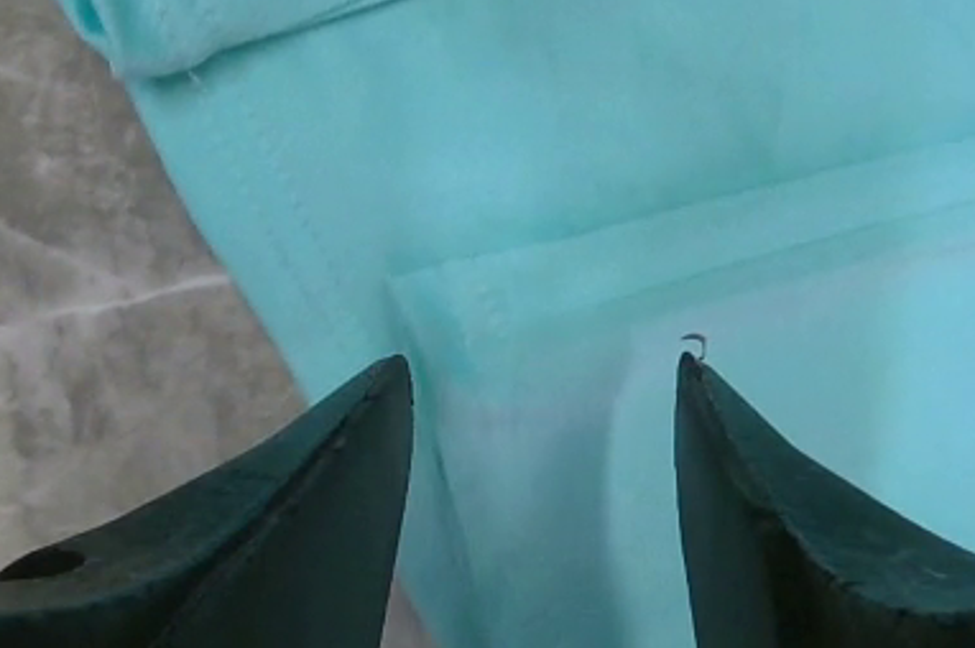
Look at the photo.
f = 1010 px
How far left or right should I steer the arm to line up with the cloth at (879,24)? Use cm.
6.0 cm to the right, approximately.
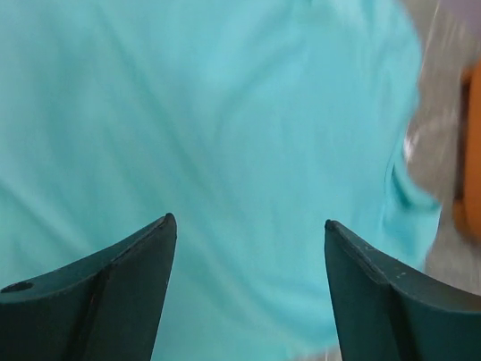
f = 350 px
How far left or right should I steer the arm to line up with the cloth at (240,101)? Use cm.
2.1 cm to the left, approximately.
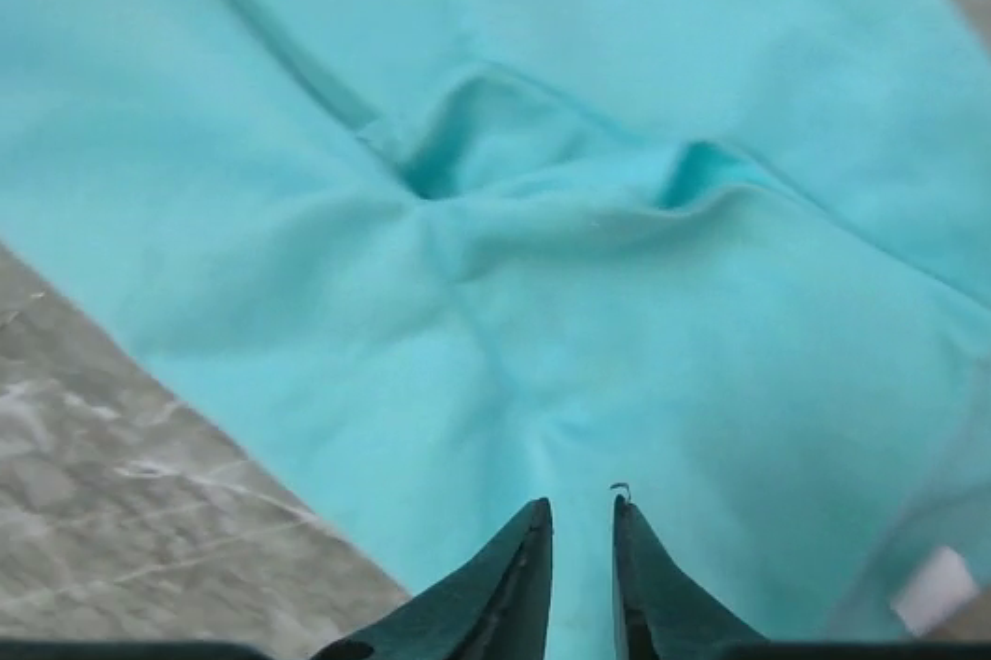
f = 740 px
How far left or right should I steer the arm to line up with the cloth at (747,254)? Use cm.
4.4 cm to the right, approximately.
